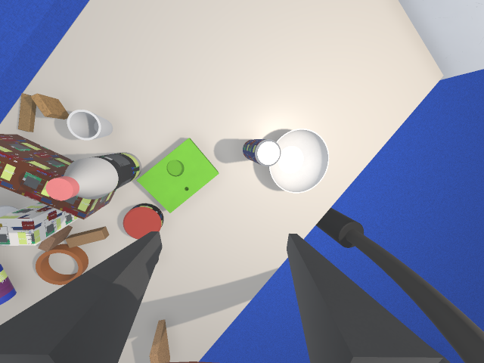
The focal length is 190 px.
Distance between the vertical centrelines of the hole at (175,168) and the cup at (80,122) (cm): 18
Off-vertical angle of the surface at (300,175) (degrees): 53
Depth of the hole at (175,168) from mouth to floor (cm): 1
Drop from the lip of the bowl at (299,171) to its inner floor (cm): 5
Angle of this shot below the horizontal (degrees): 74
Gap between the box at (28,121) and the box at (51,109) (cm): 3
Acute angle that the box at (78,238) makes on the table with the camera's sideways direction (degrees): 11
